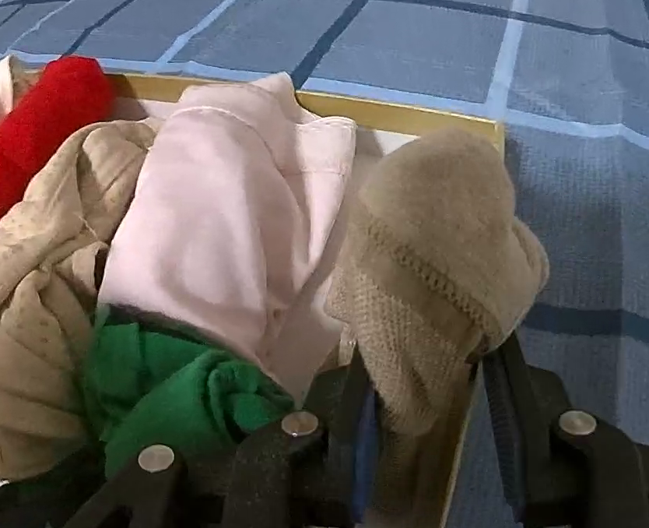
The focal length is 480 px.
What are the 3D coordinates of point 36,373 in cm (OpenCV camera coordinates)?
(-8.0, 3.1, 11.2)

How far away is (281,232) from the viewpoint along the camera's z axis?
0.515ft

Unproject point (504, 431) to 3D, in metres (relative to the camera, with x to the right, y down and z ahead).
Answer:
(0.032, 0.033, 0.082)

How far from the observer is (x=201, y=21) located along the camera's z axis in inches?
11.80

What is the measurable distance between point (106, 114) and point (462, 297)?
0.680 ft

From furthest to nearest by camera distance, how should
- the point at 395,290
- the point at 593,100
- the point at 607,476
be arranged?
the point at 593,100
the point at 395,290
the point at 607,476

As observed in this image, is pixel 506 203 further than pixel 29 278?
No

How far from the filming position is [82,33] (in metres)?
0.324

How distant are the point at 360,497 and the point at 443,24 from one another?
26.9 centimetres

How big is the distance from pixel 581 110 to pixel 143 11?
32.8cm

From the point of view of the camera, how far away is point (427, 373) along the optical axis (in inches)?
3.67

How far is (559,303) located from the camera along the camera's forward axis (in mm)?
154

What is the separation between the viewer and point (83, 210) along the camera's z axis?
5.52 inches

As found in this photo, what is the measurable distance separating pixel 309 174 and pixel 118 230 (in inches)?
2.81

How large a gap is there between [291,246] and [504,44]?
0.607 ft

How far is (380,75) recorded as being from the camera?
9.27 inches

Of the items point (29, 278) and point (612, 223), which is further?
point (612, 223)

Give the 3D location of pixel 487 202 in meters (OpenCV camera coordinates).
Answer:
(0.032, -0.012, 0.090)

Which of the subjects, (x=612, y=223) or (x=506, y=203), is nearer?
(x=506, y=203)

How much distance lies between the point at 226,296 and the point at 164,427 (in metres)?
0.047

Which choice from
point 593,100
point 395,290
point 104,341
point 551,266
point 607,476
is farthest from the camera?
point 593,100

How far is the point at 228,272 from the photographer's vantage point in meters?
0.137

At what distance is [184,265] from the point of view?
13.1 cm
